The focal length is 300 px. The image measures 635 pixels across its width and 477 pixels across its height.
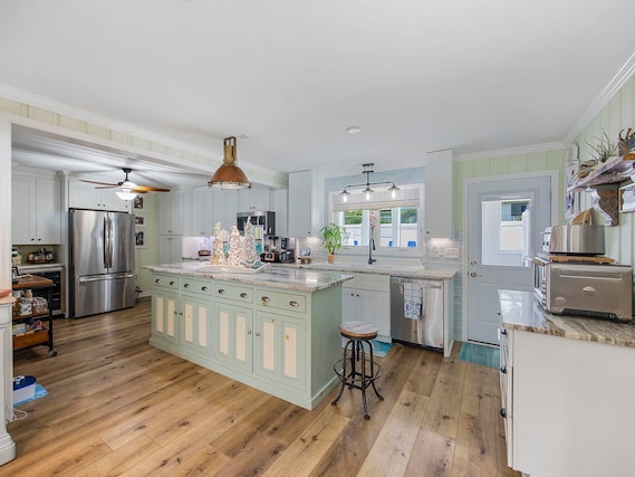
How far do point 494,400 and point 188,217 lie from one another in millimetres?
6040

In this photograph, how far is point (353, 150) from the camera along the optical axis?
382 cm

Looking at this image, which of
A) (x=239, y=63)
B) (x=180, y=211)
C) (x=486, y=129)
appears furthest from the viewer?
(x=180, y=211)

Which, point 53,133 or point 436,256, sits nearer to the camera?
point 53,133

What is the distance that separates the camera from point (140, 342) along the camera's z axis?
12.5ft

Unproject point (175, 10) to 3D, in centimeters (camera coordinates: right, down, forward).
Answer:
(-69, -111, 142)

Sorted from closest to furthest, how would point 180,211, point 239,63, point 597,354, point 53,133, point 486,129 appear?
point 597,354 < point 239,63 < point 53,133 < point 486,129 < point 180,211

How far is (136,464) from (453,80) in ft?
10.7

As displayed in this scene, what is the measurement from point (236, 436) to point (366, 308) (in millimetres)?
2314

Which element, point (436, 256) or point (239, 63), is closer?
point (239, 63)

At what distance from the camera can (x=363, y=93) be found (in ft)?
7.51

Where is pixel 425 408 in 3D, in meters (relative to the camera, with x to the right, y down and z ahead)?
(0.88, 1.39, 2.44)

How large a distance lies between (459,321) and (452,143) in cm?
227

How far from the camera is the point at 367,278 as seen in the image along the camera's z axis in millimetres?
3959

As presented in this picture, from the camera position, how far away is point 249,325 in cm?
275

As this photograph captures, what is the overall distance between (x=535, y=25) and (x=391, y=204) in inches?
114

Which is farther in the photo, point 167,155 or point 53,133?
point 167,155

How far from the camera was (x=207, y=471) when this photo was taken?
1.75m

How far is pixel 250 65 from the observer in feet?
6.23

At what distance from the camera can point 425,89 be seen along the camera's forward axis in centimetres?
224

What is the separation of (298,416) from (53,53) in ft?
9.68

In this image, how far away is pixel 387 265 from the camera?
4336 millimetres

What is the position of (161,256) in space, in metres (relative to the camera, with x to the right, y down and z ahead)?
(-3.60, 0.41, 6.73)
